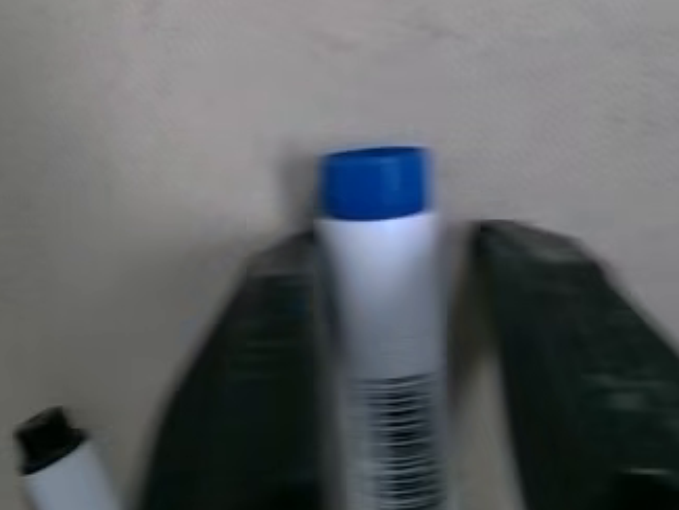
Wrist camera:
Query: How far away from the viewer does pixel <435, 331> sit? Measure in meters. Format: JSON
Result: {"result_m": 0.10}
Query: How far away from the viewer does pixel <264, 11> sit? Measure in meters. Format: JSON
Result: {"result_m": 0.10}
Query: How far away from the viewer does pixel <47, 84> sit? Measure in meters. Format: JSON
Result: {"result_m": 0.10}
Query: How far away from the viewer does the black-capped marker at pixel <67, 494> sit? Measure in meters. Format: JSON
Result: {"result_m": 0.11}
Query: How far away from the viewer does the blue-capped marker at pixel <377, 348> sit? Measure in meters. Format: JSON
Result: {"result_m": 0.10}
